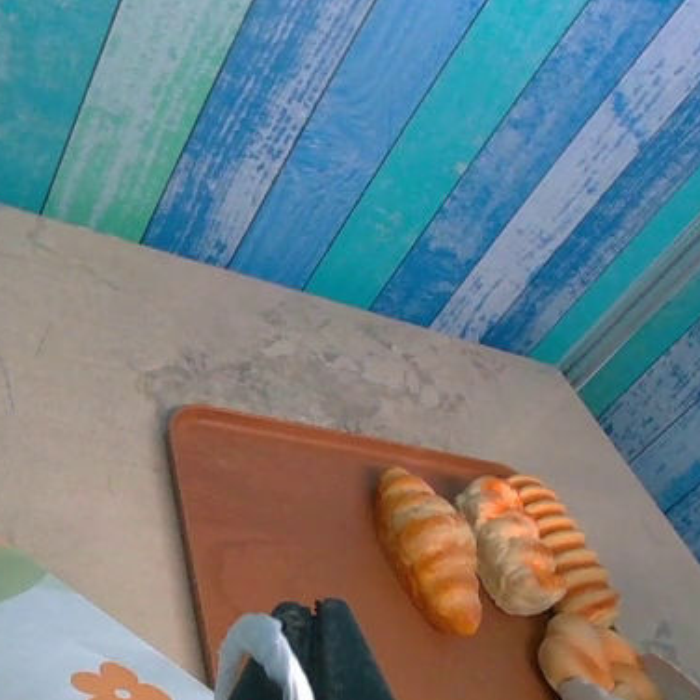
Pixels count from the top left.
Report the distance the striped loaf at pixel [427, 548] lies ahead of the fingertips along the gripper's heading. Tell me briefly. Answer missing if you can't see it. About 330 millimetres, forward only.
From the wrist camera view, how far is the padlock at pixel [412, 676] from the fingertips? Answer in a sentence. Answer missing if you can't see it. missing
